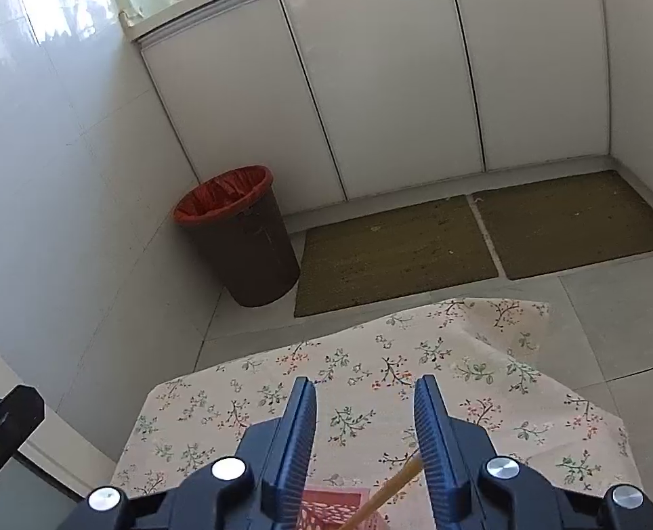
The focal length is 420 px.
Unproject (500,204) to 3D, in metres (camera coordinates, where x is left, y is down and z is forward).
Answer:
(-0.490, -0.178, 1.101)

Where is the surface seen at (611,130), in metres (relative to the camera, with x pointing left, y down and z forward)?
(-0.808, -0.407, 0.955)

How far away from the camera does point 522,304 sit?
0.53 m

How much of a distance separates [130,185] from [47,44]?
38.7cm

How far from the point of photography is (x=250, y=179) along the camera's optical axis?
1077mm

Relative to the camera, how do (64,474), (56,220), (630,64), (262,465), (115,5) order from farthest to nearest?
(115,5), (630,64), (56,220), (64,474), (262,465)

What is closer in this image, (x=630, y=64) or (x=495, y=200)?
(x=630, y=64)

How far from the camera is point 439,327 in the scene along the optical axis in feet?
1.58

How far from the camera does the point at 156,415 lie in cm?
53.2

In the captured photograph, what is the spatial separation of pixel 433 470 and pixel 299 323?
0.91 metres

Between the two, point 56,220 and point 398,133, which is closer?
point 56,220

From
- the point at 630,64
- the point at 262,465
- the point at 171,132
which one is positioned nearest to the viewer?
the point at 262,465

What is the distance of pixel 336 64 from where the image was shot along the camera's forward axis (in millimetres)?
949

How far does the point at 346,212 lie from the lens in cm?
124.4

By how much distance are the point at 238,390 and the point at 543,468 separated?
14.80 inches

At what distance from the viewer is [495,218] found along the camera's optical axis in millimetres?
1064

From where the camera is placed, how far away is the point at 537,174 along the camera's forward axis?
110.7 cm

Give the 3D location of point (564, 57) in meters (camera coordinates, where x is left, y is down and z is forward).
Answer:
(-0.598, -0.550, 0.854)

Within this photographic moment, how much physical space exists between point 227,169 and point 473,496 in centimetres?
117.1

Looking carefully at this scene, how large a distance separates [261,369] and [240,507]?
46.9 cm

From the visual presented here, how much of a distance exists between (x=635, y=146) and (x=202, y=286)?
1.23m

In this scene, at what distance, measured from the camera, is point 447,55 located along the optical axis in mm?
905

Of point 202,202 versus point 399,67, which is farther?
point 202,202
